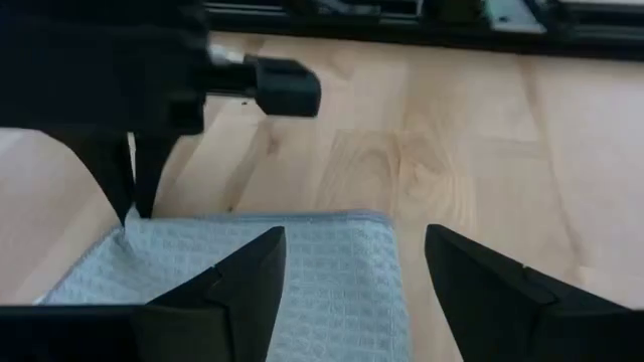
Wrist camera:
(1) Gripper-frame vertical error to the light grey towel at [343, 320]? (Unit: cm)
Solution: 5.9 cm down.
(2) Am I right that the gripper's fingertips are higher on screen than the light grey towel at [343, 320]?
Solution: Yes.
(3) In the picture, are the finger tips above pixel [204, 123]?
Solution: No.
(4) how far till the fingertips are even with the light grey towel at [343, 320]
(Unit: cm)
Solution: Roughly 2.4 cm.
